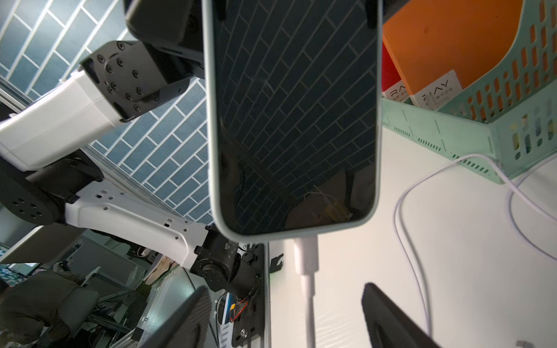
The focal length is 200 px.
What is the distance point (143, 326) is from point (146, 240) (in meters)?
0.478

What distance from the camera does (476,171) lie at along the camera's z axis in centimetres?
27.6

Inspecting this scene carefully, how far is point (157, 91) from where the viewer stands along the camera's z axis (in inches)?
7.06

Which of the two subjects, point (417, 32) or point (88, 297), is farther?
point (88, 297)

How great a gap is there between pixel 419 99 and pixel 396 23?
0.115 metres

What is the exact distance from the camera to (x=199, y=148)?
56.2 cm

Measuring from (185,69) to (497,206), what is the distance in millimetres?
380

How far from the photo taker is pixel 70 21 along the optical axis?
0.438 metres

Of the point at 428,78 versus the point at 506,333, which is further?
the point at 428,78

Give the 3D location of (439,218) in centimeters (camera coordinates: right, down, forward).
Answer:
(22.1, 5.2, 26.9)

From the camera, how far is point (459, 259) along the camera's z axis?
8.88 inches

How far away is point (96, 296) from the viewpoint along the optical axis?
1729 millimetres

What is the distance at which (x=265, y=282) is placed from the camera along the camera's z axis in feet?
1.287

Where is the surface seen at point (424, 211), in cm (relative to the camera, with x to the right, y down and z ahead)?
(21.4, 4.5, 28.7)

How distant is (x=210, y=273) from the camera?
325mm

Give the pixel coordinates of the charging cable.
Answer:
[311,301]

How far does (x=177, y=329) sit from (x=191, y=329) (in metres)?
0.010

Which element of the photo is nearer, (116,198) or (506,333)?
(506,333)

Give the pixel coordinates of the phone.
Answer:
(296, 120)
